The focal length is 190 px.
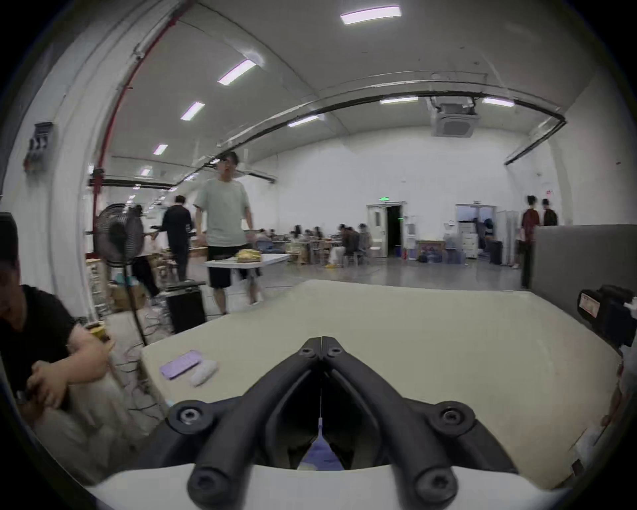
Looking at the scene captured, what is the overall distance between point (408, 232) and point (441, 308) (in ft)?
20.064

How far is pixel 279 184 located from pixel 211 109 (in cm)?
501.9

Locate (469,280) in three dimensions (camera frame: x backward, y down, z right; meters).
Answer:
(-3.252, 0.546, 3.290)

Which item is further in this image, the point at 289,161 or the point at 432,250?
the point at 289,161

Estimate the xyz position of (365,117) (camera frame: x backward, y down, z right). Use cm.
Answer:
(-568.6, -512.6, 173.7)

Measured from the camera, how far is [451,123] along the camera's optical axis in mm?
2660

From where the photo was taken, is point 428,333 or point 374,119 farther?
point 374,119

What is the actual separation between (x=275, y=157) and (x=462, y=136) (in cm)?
840.0

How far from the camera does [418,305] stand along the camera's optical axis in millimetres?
998

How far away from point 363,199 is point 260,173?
15.962ft

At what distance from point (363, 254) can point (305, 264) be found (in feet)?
5.865

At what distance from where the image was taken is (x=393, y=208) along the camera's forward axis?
6.841m

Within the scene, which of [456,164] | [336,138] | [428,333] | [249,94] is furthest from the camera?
[336,138]

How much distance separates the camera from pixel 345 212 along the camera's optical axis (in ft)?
24.736

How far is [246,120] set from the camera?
17.311 ft

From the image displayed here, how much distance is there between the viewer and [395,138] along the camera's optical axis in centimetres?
620.4

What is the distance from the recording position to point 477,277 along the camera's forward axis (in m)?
3.428

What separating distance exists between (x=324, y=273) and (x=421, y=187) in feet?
16.255

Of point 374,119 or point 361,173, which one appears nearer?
point 374,119

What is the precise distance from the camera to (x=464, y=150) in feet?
16.587

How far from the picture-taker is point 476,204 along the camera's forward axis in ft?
17.001

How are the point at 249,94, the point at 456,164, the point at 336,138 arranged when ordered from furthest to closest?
the point at 336,138 > the point at 456,164 > the point at 249,94

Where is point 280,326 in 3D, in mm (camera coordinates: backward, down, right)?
(-822, 326, -174)
